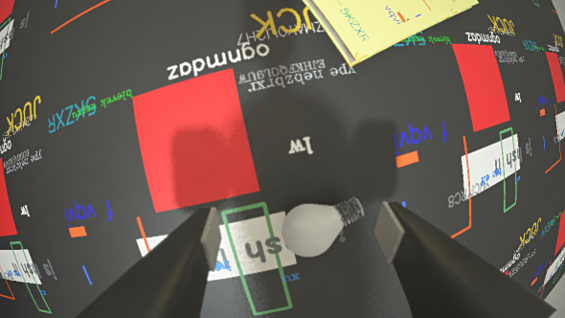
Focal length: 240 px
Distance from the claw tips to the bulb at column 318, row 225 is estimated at 0.021 meters.
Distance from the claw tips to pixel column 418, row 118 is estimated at 0.115 meters.
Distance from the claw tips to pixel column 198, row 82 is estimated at 0.101 meters.
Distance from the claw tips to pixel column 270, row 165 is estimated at 0.051 meters.
